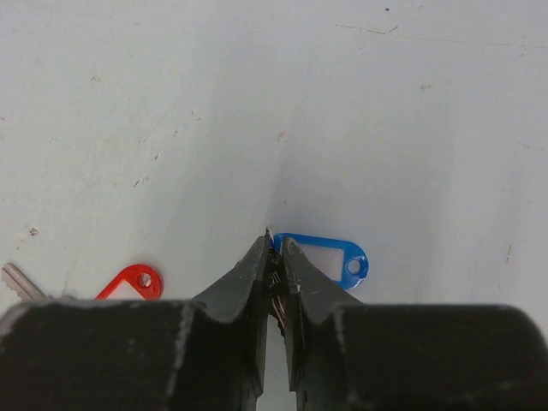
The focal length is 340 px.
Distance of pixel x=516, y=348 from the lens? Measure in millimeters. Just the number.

32

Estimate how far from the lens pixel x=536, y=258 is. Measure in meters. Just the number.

0.151

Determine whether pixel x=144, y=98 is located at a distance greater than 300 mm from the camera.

No

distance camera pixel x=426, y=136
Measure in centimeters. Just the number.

16.5

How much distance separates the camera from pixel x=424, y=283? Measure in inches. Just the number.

6.0

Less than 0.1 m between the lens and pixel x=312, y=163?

No

